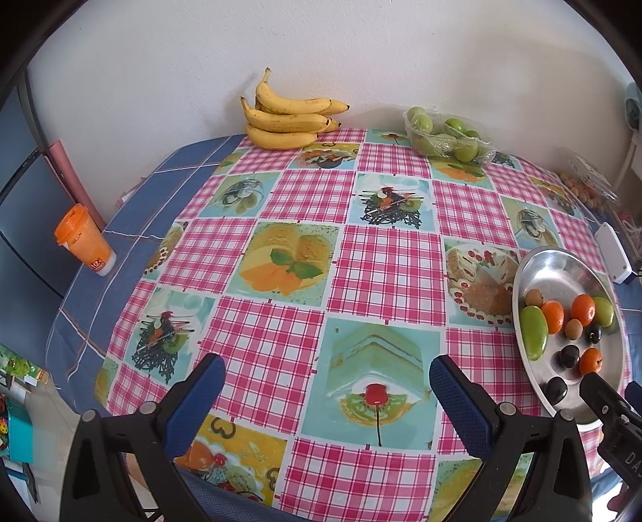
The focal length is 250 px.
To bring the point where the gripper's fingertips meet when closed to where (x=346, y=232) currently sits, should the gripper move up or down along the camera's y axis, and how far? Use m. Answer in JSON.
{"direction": "up", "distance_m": 0.097}

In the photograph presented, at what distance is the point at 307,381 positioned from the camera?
206mm

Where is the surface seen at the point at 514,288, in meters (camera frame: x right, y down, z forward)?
(0.192, 0.006, 0.196)

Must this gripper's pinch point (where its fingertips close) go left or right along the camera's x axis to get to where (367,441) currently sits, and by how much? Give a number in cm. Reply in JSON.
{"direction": "right", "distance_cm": 3.5}

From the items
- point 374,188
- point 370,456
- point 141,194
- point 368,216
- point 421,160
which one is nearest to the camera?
point 370,456

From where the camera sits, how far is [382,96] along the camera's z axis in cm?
40.3

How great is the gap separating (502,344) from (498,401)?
0.059 metres

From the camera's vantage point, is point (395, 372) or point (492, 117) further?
point (492, 117)

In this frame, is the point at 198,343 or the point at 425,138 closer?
the point at 198,343

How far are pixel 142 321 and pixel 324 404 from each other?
0.252 m

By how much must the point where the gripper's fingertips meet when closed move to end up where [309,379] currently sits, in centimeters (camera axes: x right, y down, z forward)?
(-1.3, 5.1, 7.7)

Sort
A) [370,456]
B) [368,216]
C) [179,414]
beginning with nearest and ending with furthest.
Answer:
[179,414]
[370,456]
[368,216]

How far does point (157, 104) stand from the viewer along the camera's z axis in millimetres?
458

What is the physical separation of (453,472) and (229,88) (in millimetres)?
776

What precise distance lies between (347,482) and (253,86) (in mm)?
701

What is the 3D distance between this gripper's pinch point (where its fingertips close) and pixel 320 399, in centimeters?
9.3

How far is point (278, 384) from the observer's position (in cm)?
20.6

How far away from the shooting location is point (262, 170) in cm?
40.1

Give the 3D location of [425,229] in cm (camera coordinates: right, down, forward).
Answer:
(12.6, -6.8, 28.8)

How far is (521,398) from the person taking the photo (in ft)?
0.539

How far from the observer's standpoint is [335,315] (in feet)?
0.785

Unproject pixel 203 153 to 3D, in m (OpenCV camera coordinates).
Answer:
(-0.307, -0.326, 0.504)

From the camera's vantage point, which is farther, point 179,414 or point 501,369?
point 501,369

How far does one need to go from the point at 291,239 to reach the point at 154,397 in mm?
252

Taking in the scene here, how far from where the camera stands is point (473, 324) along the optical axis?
216 millimetres

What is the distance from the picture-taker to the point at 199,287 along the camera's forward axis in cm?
27.5

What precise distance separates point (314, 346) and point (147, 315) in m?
0.227
